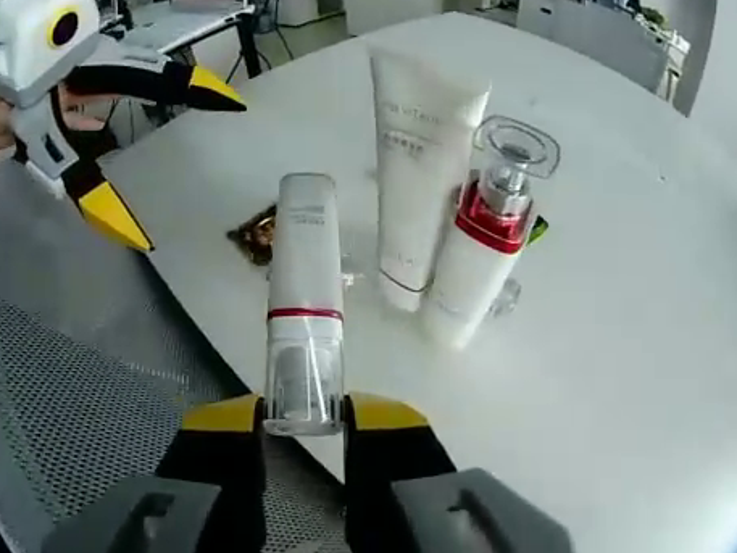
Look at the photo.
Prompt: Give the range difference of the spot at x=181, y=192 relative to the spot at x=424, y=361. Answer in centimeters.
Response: 10.2

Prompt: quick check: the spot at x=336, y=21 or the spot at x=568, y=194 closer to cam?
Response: spot at x=568, y=194

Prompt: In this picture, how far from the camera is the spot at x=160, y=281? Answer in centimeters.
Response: 28.5

